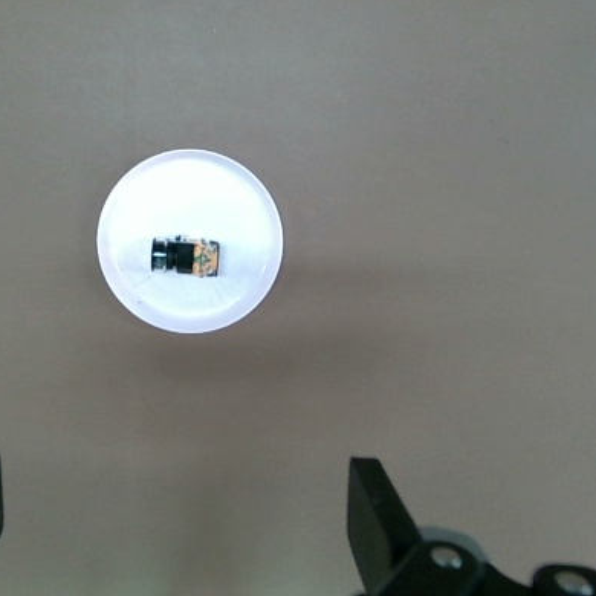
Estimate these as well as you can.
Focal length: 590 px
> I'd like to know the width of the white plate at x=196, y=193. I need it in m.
0.184 m
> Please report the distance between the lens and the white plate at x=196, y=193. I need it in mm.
599 mm
